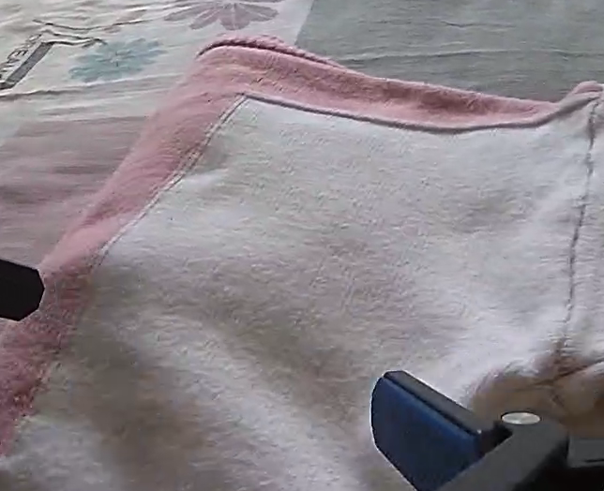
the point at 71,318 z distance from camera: 9.3 in
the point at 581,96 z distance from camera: 10.8 in
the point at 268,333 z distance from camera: 8.7 in
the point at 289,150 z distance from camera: 11.3 in
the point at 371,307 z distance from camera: 8.8 in
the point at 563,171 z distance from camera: 10.0 in
